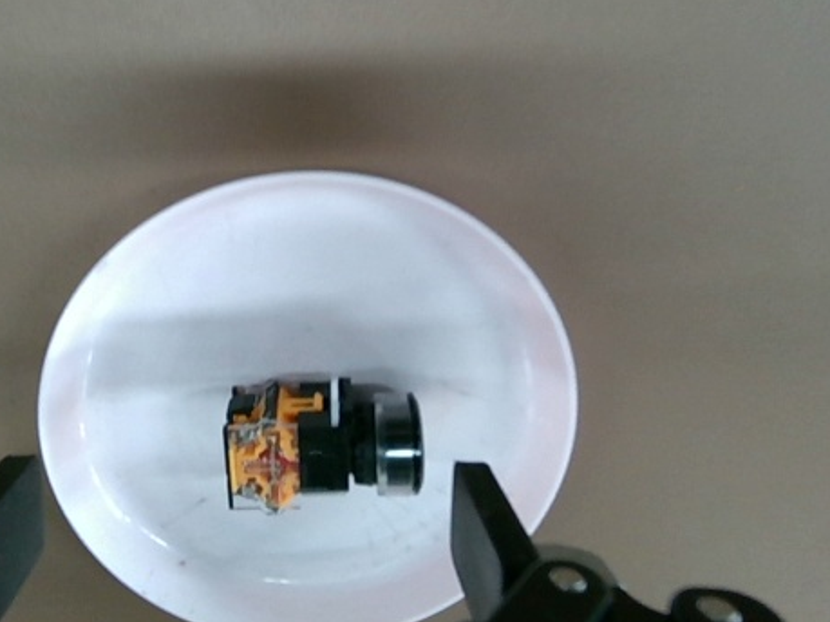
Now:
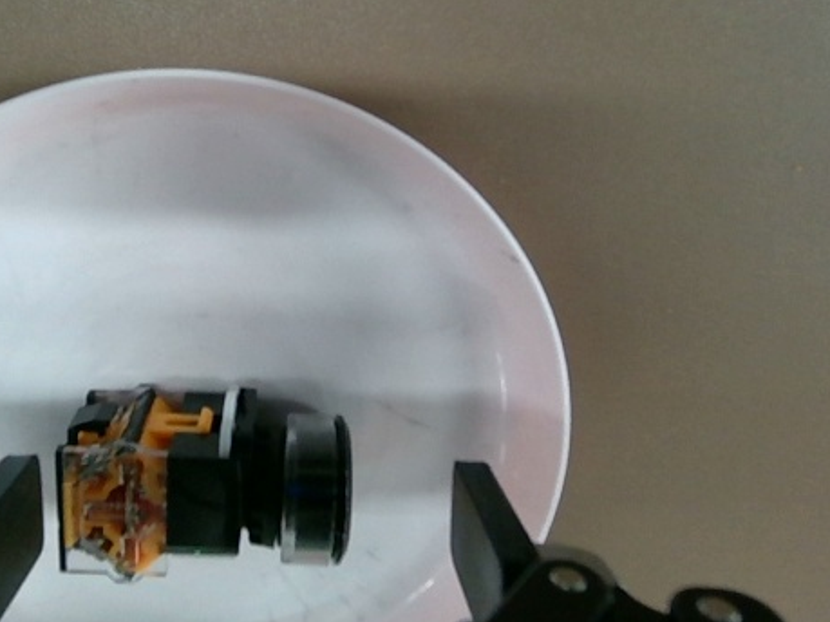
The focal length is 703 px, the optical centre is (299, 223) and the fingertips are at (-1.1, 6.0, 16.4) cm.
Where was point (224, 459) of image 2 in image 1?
[335, 427]
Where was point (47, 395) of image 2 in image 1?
[204, 389]
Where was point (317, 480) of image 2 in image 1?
[399, 438]
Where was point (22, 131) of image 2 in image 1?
[181, 219]
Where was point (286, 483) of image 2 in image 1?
[378, 441]
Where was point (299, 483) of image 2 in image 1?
[386, 441]
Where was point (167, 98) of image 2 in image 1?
[276, 188]
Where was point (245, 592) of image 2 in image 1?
[352, 520]
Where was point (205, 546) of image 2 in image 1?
[325, 487]
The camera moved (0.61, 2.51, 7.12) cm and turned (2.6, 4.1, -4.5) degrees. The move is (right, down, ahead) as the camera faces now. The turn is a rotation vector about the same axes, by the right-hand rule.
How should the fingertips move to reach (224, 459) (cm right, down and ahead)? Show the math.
In image 1: (335, 427)
Lens distortion: small
With the camera's turn undone = (335, 427) rotated by (-2.6, -4.1, 4.5) degrees = (267, 462)
Shift in x = 267 - 224 = 43 px
Pixels from centre = 267 - 299 = -32 px
Depth = (focal length * move right - pixels from centre * move ahead) / shift = (703 * 0.61 - (-32) * 7.12) / 43 = (428.83 - (-227.84)) / 43 = 656.67 / 43 = 15.3 cm
Right of the camera = (x - centre x) * depth / focal length = (224 - 299) * 15.3 / 703 = -1.6 cm
Down from the camera = (y - centre y) * depth / focal length = (459 - 223) * 15.3 / 703 = 5.1 cm
From the fingertips = (right, down, depth) - fingertips = (-1.6, 5.1, 15.3) - (-1.1, 6.0, 16.4) = (-0.5, -0.9, -1.1) cm
Between the fingers? yes
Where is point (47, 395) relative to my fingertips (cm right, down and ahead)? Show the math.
In image 1: (204, 389)
Lens distortion: small
With the camera's turn undone = (204, 389) rotated by (-2.6, -4.1, 4.5) degrees = (136, 415)
Shift in x = 136 - 47 = 89 px
Pixels from centre = 136 - 299 = -163 px
Depth = (focal length * move right - pixels from centre * move ahead) / shift = (703 * 0.61 - (-163) * 7.12) / 89 = (428.83 - (-1160.56)) / 89 = 1589.39 / 89 = 17.9 cm
Right of the camera = (x - centre x) * depth / focal length = (47 - 299) * 17.9 / 703 = -6.4 cm
Down from the camera = (y - centre y) * depth / focal length = (395 - 223) * 17.9 / 703 = 4.4 cm
From the fingertips = (right, down, depth) - fingertips = (-6.4, 4.4, 17.9) - (-1.1, 6.0, 16.4) = (-5.3, -1.6, 1.5) cm
Between the fingers? no
